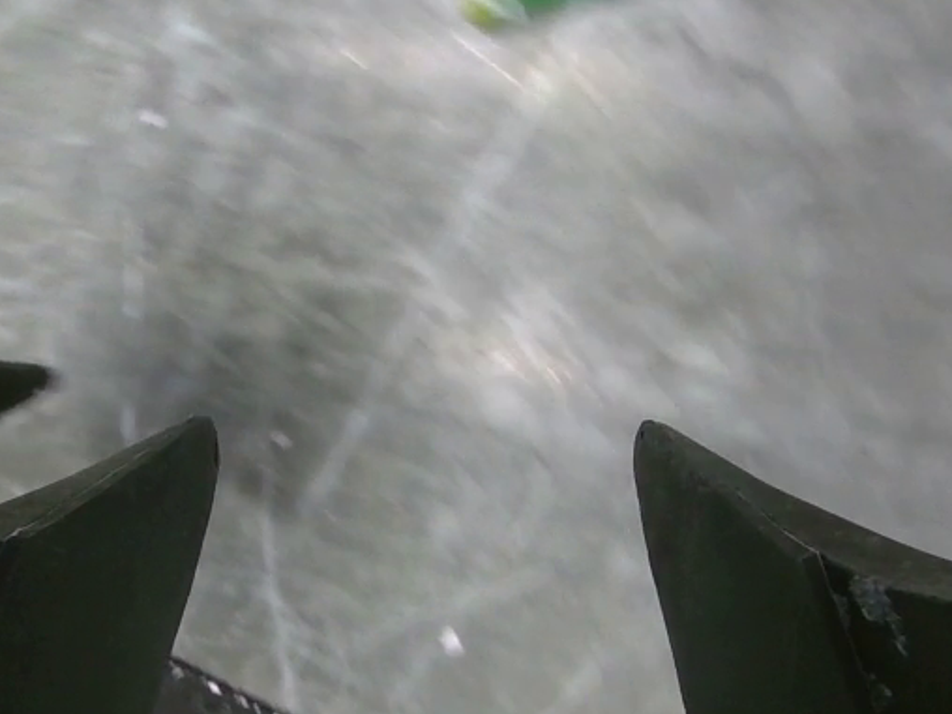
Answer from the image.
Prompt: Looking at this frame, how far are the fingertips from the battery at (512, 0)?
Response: About 0.156 m.

